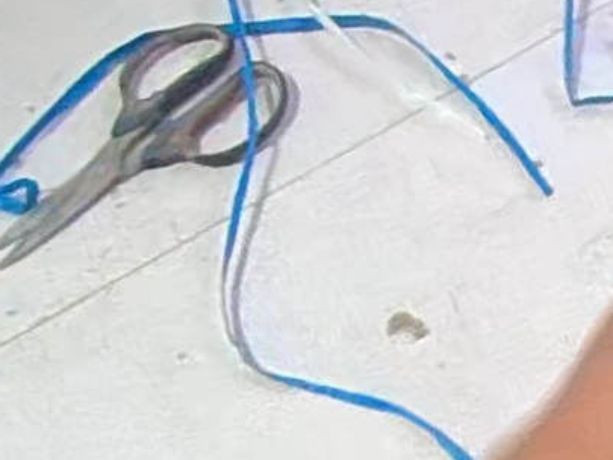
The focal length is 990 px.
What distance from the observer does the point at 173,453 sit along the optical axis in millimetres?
462

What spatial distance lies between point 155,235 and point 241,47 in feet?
0.44

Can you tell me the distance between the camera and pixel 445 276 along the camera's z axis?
0.51 m

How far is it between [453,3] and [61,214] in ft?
0.87

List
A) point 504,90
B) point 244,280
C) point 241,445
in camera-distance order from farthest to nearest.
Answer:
1. point 504,90
2. point 244,280
3. point 241,445

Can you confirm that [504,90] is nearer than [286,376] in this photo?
No

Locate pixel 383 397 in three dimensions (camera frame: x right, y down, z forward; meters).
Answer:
(0.037, 0.081, 0.477)

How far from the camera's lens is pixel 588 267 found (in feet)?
1.66

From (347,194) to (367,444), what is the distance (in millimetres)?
141

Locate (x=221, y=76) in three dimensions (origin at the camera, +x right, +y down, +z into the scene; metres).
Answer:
(-0.049, -0.089, 0.573)

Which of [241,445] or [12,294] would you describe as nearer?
[241,445]

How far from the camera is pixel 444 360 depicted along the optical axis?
482mm

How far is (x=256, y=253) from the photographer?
52.0 centimetres

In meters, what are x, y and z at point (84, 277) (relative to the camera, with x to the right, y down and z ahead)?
(-0.115, 0.025, 0.513)

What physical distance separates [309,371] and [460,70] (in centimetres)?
20.9

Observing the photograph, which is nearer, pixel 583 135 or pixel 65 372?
pixel 65 372

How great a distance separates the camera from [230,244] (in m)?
0.52

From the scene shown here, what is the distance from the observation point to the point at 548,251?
0.51m

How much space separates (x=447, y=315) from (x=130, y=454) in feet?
0.55

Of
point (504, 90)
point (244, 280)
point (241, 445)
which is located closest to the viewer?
point (241, 445)

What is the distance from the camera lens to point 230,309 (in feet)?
1.65

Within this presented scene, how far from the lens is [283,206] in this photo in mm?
534

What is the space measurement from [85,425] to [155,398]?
0.113 feet
